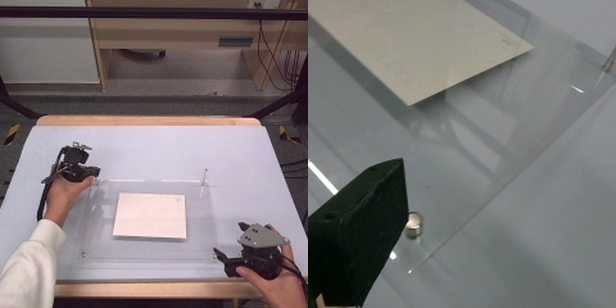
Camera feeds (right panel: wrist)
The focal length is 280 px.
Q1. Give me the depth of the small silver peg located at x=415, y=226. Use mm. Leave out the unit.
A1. 153

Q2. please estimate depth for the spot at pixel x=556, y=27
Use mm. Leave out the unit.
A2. 271

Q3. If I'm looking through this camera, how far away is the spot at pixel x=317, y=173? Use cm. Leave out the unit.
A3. 17.1

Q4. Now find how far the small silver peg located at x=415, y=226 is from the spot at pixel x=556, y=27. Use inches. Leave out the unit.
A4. 9.3

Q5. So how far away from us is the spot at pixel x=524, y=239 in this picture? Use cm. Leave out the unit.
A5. 15.3

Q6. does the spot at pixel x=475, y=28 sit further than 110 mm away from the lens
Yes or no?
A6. Yes.

